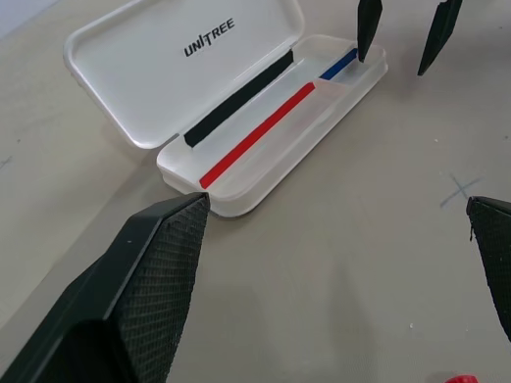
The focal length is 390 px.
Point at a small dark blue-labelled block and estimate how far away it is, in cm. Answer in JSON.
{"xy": [351, 55], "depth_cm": 33.6}
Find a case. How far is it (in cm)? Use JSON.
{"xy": [199, 67], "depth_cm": 30.9}
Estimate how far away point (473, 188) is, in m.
0.221
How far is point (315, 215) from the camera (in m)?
0.236
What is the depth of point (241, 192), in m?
0.247
